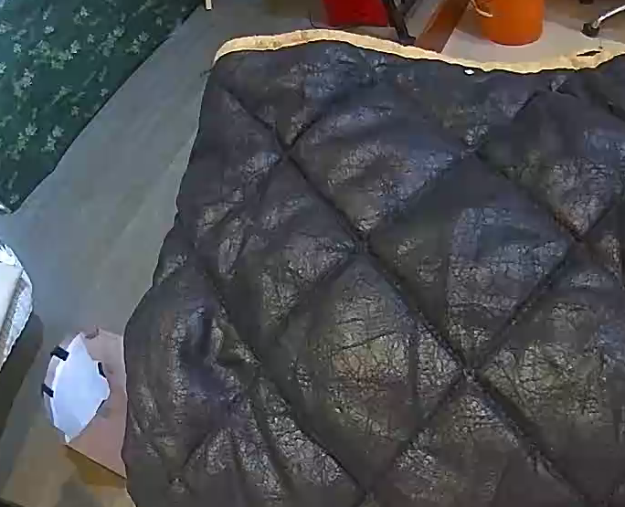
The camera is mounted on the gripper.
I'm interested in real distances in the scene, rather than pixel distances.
- spatial distance the spot at (243, 467) to the spot at (367, 396): 6 centimetres.
- range delta the spot at (140, 44) minus the spot at (367, 396): 219 centimetres.
- point-to-point distance the spot at (6, 26)–the spot at (450, 298): 227 centimetres.
- the spot at (197, 502)–the spot at (301, 9) distance: 233 centimetres.
- depth at the spot at (197, 502): 22 centimetres.
- nearer to lens (the spot at (301, 9) / the spot at (450, 298)): The spot at (450, 298).
